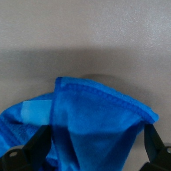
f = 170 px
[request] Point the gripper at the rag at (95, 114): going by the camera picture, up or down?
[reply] Up.
